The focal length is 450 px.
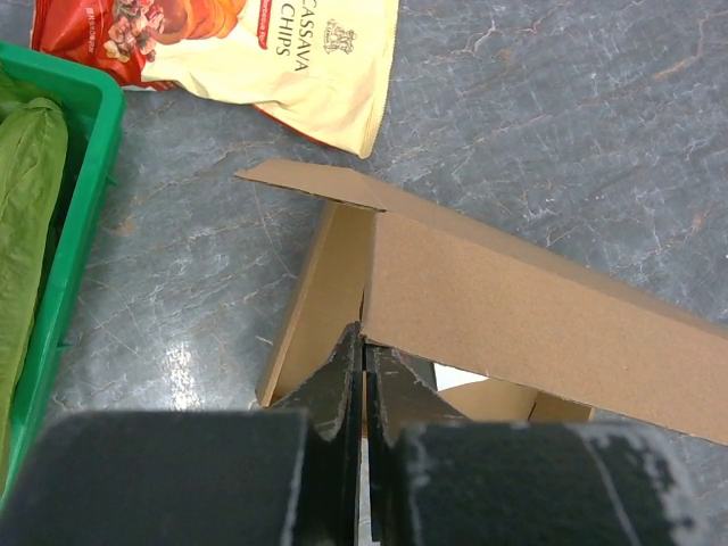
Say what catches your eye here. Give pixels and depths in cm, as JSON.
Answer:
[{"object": "lid", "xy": [512, 307], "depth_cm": 14.2}]

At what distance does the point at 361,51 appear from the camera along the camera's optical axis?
14.58 inches

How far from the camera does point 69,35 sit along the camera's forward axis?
0.303m

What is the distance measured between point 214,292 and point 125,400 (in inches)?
4.10

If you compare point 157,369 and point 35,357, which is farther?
point 157,369

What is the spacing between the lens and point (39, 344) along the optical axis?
0.270 meters

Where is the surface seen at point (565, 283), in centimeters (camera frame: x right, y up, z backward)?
(6.9, -0.3, -15.6)

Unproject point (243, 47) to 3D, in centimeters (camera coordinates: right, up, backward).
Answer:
(-9.9, 17.7, -34.6)

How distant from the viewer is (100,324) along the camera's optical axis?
1.104 feet

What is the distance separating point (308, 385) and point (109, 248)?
1.036 ft

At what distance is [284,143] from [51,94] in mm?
167

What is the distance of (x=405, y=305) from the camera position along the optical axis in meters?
0.131

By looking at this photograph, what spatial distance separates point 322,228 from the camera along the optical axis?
14.11 inches

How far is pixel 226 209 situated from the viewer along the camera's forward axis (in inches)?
14.40

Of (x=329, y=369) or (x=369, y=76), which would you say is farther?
(x=369, y=76)

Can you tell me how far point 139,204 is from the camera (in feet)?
1.144

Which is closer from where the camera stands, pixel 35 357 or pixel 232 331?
pixel 35 357

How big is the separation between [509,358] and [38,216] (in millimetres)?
294
